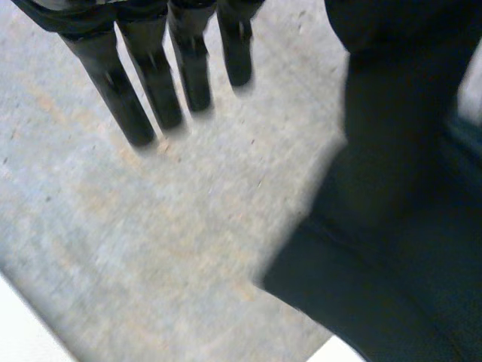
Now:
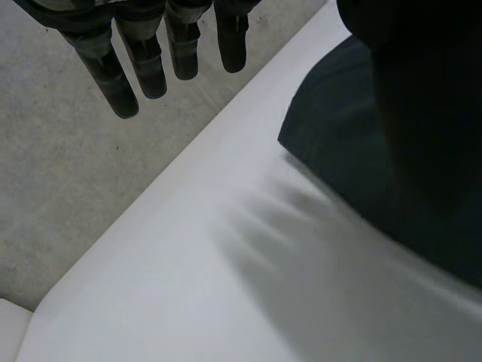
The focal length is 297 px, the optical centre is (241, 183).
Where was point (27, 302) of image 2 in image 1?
out of view
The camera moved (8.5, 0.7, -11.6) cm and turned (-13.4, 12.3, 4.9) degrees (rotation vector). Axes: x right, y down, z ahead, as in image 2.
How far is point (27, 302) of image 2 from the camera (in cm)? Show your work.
Same point in image 1: out of view, so can't triangulate
Estimated depth ≈ 57.2 cm
